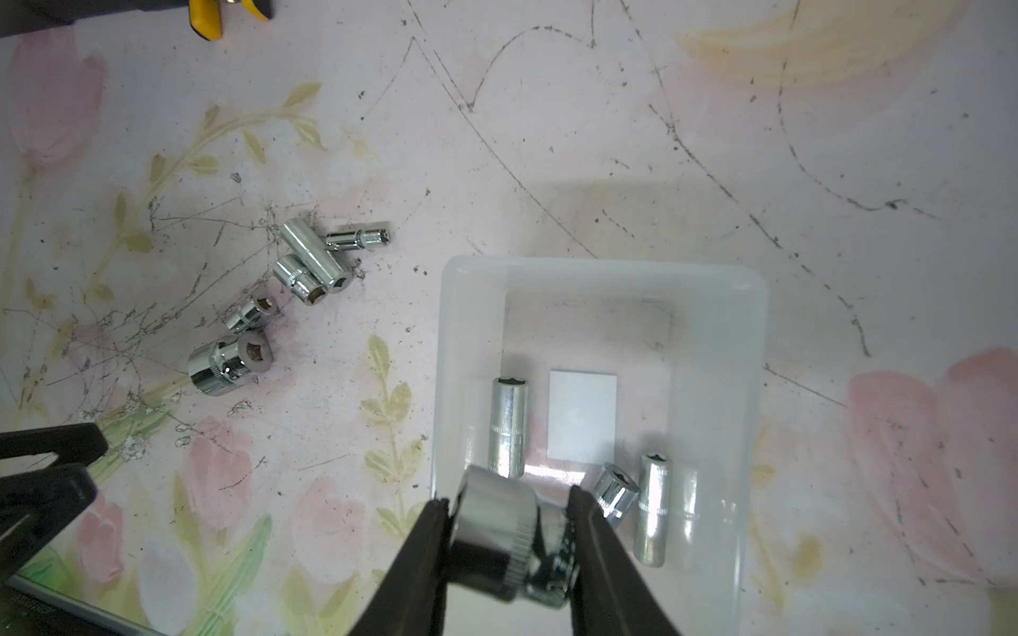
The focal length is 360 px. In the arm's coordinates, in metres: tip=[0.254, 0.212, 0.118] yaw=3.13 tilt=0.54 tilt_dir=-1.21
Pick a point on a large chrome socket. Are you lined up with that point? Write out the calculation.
Large chrome socket: at (509, 537)
Spot straight below the gripper: (505, 514)
Gap right in the picture ≈ 0.004 m
Gap up in the picture ≈ 0.003 m
Picture right, in the arm's axes = (cos(yaw), sin(yaw)) = (cos(3.13), sin(3.13)) = (-1.000, 0.012)
Picture up, in the arm's axes = (-sin(yaw), cos(yaw)) = (-0.012, -1.000)
Move = gap right × picture right + gap up × picture up = 0.004 × (-1.000, 0.012) + 0.003 × (-0.012, -1.000) = (-0.004, -0.003) m
Goal = tip + move = (0.254, 0.212) + (-0.004, -0.003) = (0.250, 0.209) m
Length of the move = √((-0.004)² + (-0.003)²) = 0.005 m
Lined up (within 0.02 m)? 0.005 < 0.02, so yes
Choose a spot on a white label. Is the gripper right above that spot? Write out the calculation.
White label: at (582, 415)
Spot straight below the gripper: (505, 514)
Gap right in the picture ≈ 0.020 m
Gap up in the picture ≈ 0.001 m
Picture right, in the arm's axes = (cos(yaw), sin(yaw)) = (cos(3.13), sin(3.13)) = (-1.000, 0.012)
Picture up, in the arm's axes = (-sin(yaw), cos(yaw)) = (-0.012, -1.000)
Move = gap right × picture right + gap up × picture up = 0.020 × (-1.000, 0.012) + 0.001 × (-0.012, -1.000) = (-0.020, -0.001) m
Goal = tip + move = (0.254, 0.212) + (-0.020, -0.001) = (0.234, 0.211) m
Length of the move = √((-0.020)² + (-0.001)²) = 0.02002 m
Lined up (within 0.02 m)? 0.02002 ≥ 0.02, so no
